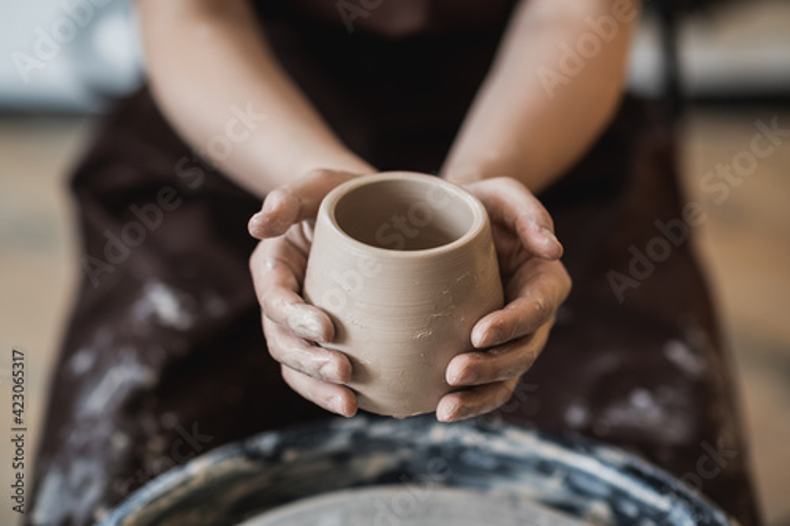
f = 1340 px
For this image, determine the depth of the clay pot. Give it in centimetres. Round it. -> 60cm.
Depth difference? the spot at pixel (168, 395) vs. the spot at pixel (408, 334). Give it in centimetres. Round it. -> 22cm.
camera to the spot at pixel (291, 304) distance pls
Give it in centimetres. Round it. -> 62cm.
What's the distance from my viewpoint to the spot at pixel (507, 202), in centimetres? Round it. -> 67cm.
